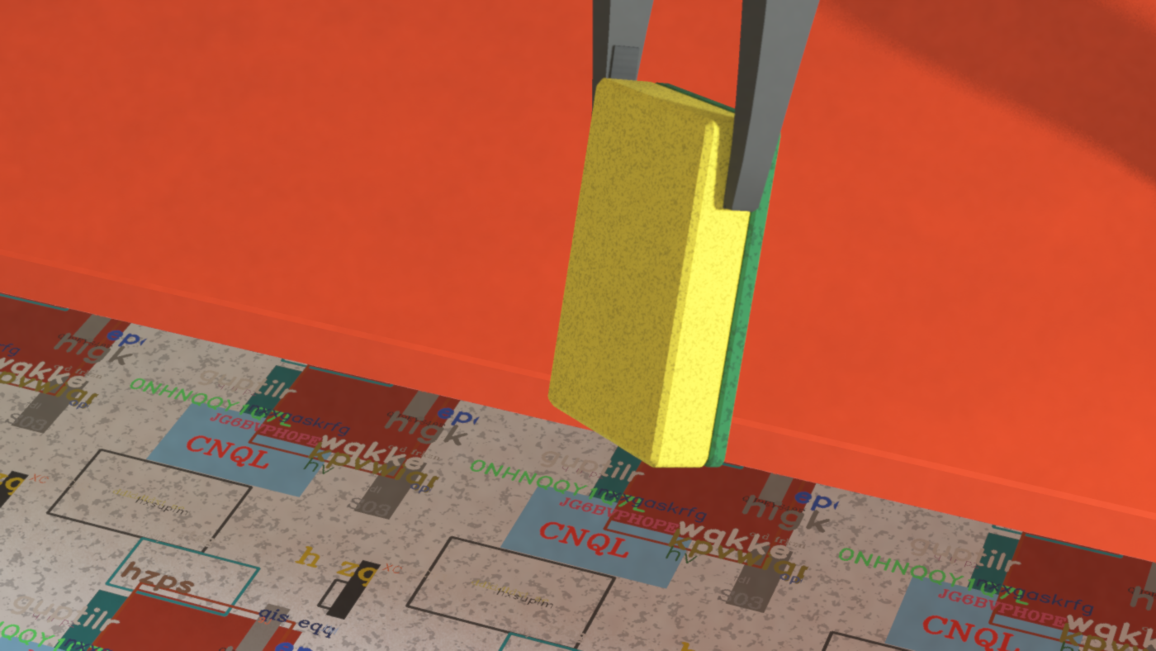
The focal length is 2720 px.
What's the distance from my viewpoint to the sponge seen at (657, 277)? around 0.86 m
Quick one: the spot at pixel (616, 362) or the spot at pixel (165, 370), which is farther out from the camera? the spot at pixel (165, 370)
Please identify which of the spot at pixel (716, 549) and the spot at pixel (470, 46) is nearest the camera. the spot at pixel (470, 46)
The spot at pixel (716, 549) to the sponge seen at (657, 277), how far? around 1.40 m
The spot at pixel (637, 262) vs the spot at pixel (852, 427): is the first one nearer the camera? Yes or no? yes
